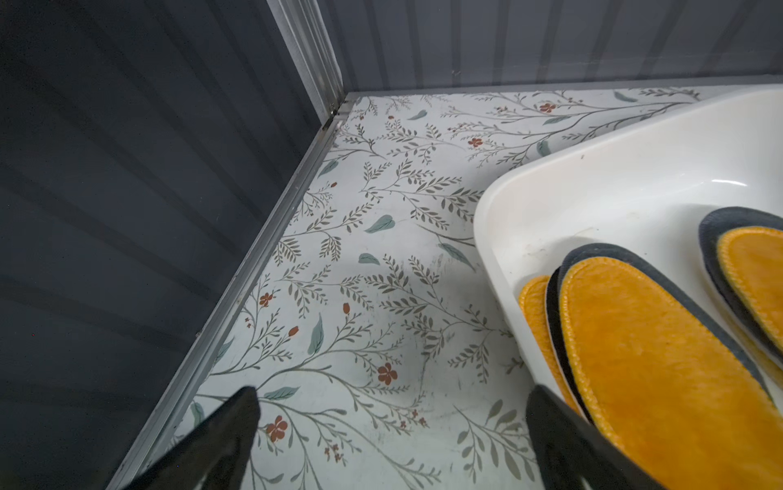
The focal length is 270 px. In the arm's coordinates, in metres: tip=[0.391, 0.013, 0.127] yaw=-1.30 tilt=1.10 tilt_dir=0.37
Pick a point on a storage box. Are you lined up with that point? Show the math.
Storage box: pixel (593, 181)
Where the gripper would land if lowered straight down: (425, 426)
Gap right in the image ≈ 0.141 m
Gap up in the image ≈ 0.140 m
Image right, in the arm's axes = (cos(yaw), sin(yaw)) = (cos(-1.30), sin(-1.30)) = (0.267, -0.964)
Image up, in the arm's axes = (-sin(yaw), cos(yaw)) = (0.964, 0.267)
Move = gap right × image right + gap up × image up = 0.141 × (0.267, -0.964) + 0.140 × (0.964, 0.267) = (0.173, -0.099) m
New position = tip + move = (0.391, 0.013) + (0.173, -0.099) = (0.564, -0.086) m
Length of the move = √(0.173² + (-0.099)²) = 0.199 m
Lined up (within 0.02 m)? 0.199 ≥ 0.02, so no
